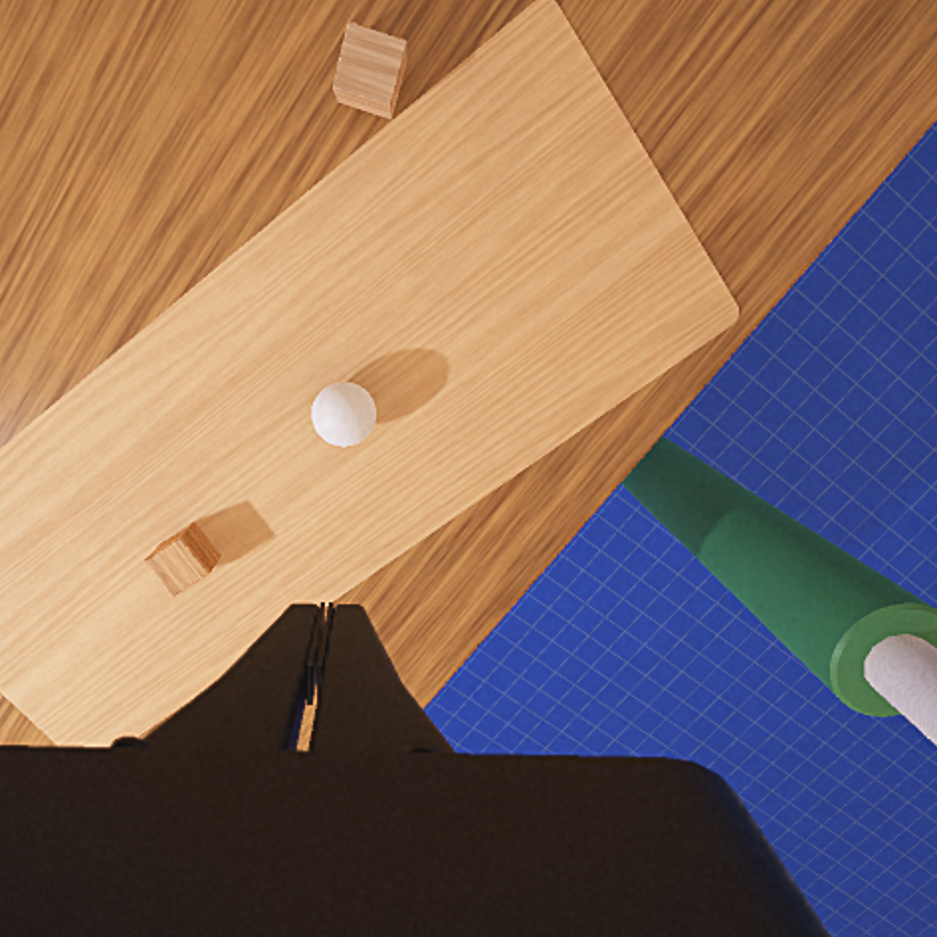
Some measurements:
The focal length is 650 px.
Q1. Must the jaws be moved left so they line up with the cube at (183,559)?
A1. yep

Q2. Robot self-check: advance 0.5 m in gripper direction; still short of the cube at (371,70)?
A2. nope

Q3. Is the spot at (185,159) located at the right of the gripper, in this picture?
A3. nope

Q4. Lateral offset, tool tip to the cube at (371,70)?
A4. right: 0.003 m

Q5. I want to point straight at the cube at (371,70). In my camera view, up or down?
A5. up

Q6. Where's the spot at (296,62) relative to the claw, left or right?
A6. left

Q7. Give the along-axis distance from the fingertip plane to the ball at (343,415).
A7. 0.249 m

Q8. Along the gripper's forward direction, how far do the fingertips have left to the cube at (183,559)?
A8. 0.261 m

